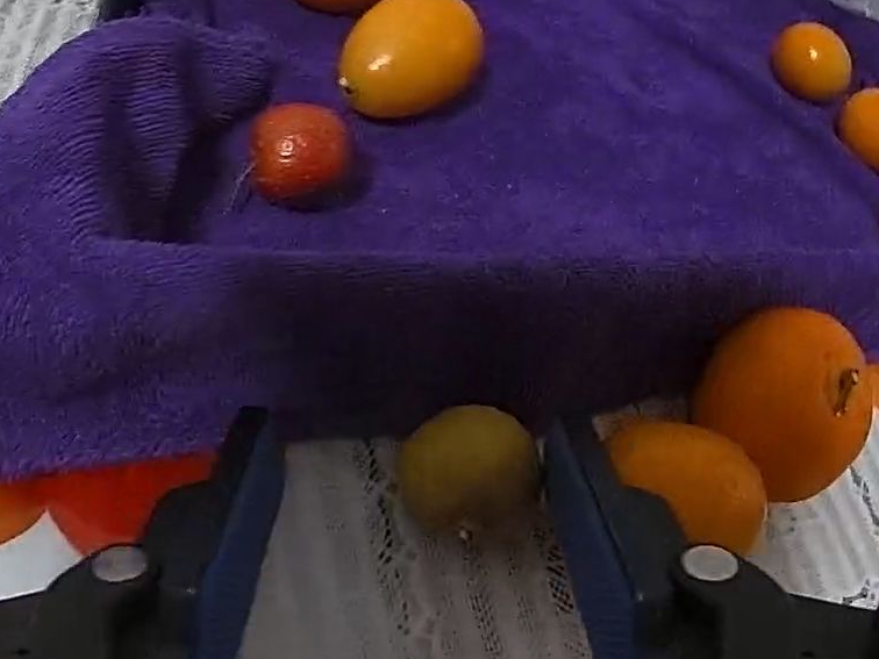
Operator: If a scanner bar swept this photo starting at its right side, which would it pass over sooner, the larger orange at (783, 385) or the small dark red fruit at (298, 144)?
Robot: The larger orange
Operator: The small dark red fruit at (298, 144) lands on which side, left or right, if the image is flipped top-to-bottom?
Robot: Left
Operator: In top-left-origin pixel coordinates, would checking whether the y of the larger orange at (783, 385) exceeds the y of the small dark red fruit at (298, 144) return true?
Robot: Yes
